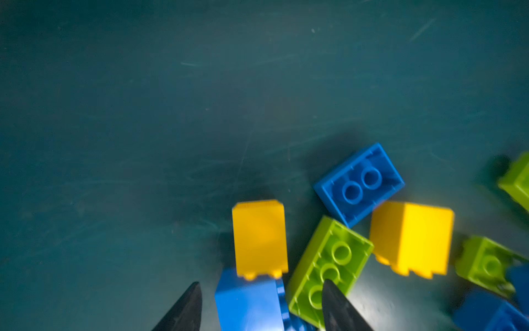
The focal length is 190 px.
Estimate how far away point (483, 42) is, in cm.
14.8
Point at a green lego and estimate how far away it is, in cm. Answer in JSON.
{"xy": [339, 251], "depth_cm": 13.0}
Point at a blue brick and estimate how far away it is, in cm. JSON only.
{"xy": [364, 181], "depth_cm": 13.2}
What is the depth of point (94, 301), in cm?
14.0
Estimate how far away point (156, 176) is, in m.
0.14
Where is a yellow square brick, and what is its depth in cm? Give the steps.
Position in the image: (410, 235)
Edges: (405, 275), (414, 204)
Apparent size = √((414 - 405)² + (275 - 204)²) = 72 px
Actual size ≈ 4.3 cm
Depth = focal length · actual size / apparent size = 190 · 4.3 / 72 = 11.3 cm
